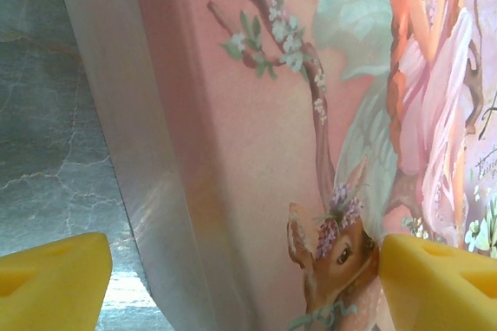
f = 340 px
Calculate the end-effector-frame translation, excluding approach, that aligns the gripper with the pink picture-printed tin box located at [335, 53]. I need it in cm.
1.9 to the right; 5.4 up
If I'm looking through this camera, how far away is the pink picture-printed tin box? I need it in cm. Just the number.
7.0
